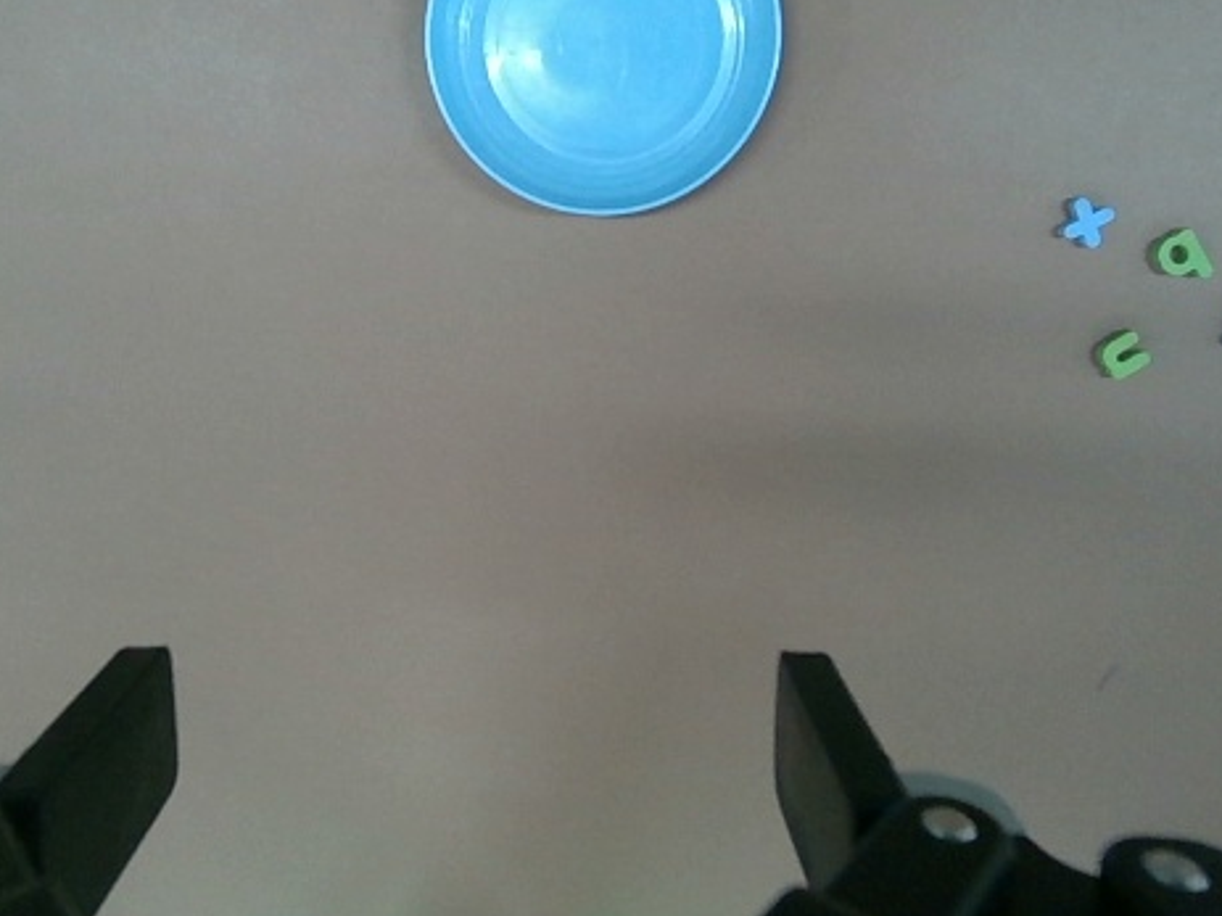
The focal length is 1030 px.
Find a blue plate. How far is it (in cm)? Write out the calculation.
Position in the image: (603, 19)
Edge pixels: (426, 34), (779, 34)
Size in the image = 779 - 426 = 353 px
Real size ≈ 19.9 cm
Depth = focal length * real size / size in the image = 1030 * 19.9 / 353 = 58.1 cm
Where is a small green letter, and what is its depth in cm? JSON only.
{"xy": [1120, 357], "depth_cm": 60.8}
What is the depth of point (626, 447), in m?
0.634
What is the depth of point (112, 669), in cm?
14.4
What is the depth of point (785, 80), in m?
0.595
